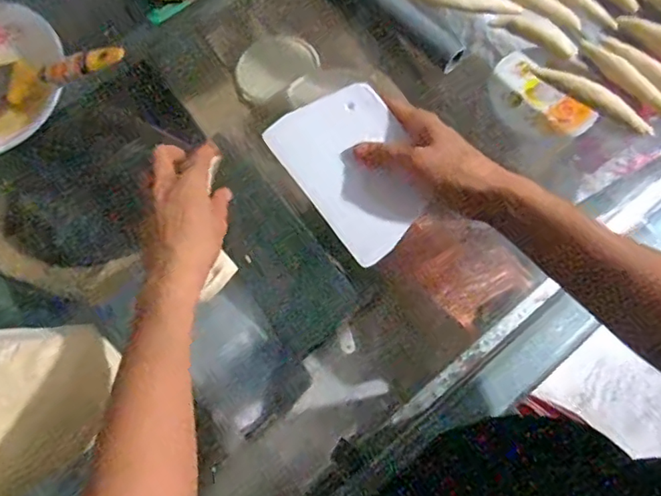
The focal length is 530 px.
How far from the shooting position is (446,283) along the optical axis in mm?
1066

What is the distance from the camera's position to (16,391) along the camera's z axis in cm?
44.3

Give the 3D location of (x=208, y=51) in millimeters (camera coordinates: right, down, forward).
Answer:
(-256, -412, 1071)

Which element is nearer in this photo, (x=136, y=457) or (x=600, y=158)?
(x=136, y=457)

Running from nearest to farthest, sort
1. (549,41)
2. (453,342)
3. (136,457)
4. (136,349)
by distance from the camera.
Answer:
(136,457)
(136,349)
(549,41)
(453,342)

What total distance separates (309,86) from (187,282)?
705 millimetres

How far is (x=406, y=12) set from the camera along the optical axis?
0.58 meters

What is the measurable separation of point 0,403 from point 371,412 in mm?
942

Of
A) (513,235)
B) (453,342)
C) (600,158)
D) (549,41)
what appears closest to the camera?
(513,235)

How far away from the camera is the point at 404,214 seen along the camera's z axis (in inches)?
18.05

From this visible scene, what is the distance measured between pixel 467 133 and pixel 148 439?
788mm

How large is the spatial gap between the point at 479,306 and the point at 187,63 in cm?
76.2

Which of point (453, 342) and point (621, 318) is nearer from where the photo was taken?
point (621, 318)

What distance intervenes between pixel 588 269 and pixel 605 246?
0.02m

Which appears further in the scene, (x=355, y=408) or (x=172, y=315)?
(x=355, y=408)

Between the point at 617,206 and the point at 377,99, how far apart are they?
61.6 cm

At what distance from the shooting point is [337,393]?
126.3 cm

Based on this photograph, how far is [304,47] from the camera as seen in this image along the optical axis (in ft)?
3.61

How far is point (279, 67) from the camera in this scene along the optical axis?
1.12m

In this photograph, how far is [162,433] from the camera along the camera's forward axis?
0.35 m

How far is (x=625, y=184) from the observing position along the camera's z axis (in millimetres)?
855

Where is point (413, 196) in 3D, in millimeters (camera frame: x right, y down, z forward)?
(70, -45, 451)

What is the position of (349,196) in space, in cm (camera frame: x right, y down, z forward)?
(1.6, -4.7, 46.7)
